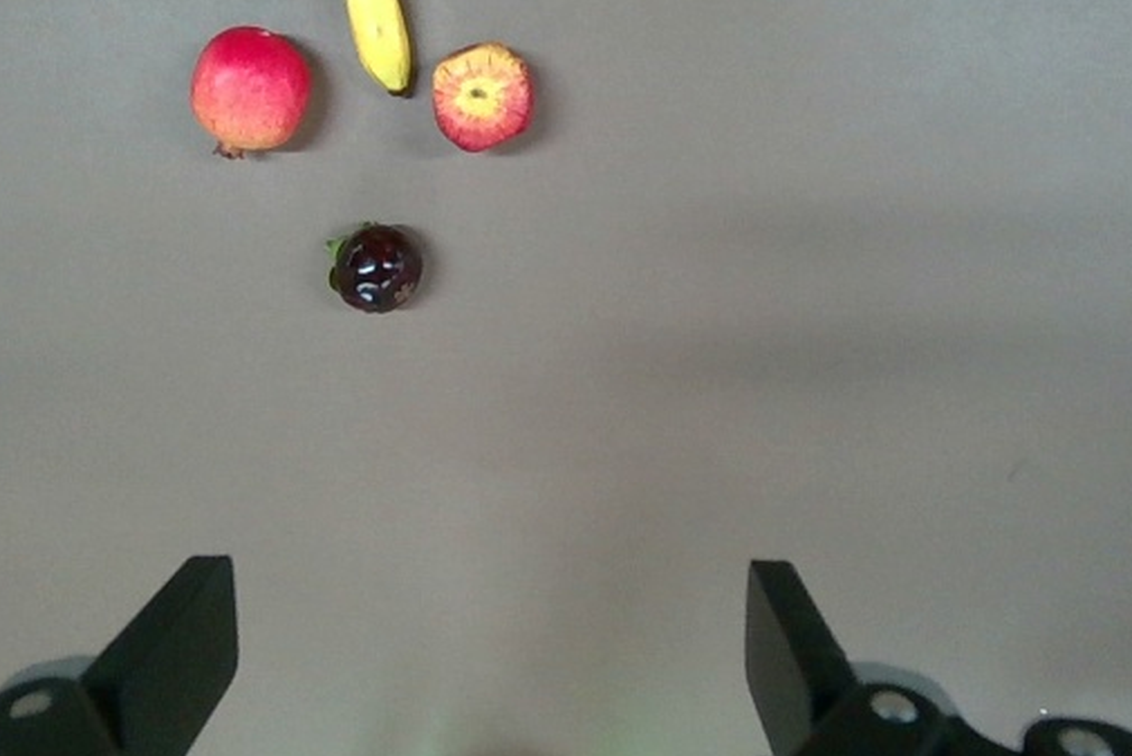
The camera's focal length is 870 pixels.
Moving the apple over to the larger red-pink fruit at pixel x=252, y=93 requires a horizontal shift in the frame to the left.
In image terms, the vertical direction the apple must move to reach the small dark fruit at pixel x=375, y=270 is down.
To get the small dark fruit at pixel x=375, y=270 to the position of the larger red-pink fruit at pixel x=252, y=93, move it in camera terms 70 millimeters left, 111 millimeters up and 40 millimeters back.
